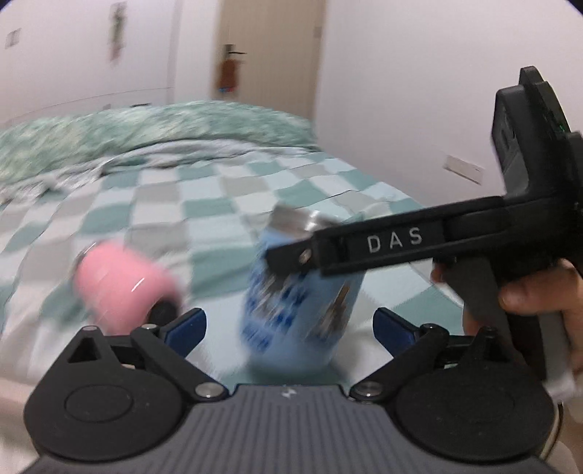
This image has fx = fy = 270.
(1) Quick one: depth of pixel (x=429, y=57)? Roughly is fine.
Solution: 118 centimetres
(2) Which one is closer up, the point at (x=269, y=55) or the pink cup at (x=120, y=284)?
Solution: the pink cup
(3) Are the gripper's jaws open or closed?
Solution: Open
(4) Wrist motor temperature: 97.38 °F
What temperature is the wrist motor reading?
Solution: 97.38 °F
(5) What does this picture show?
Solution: A black gripper is held over a bed with a checked cover, with a blurry pink object and a blue printed object near its jaws.
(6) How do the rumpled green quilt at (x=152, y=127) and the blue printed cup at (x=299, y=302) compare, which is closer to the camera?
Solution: the blue printed cup
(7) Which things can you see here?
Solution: A black gripper, a hand, a pink object, a blue printed object, a bed with a checked cover and a white wall.
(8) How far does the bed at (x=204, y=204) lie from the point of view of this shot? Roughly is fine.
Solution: 50 centimetres
